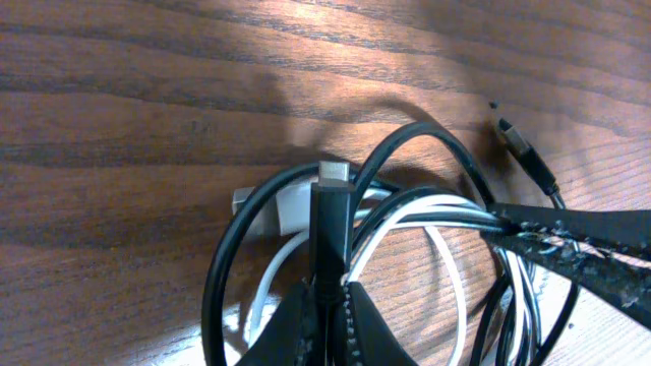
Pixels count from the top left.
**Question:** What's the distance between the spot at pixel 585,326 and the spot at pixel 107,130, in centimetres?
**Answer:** 26.7

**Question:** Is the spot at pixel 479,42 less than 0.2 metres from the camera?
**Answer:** yes

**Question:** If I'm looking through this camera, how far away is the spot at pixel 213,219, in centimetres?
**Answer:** 9.2

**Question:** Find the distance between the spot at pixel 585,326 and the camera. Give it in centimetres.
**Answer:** 20.4

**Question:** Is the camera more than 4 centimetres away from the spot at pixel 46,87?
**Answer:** yes

